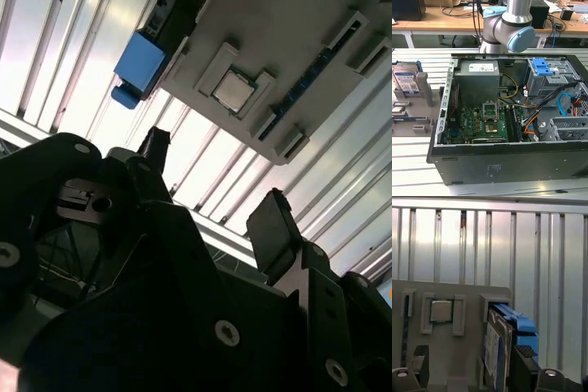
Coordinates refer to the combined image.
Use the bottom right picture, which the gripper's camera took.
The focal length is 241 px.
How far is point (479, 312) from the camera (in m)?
0.367
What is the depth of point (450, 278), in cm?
37.7
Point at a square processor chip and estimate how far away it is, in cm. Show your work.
Pixel: (440, 311)
Endpoints: (441, 300), (441, 322)
Size in the image = 322 − 300 = 22 px
Actual size ≈ 3.4 cm
Depth = focal length × actual size ÷ size in the image = 241 × 3.4 ÷ 22 = 37.2 cm
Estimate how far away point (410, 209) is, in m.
0.382
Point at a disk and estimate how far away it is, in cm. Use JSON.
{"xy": [496, 346], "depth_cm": 27.4}
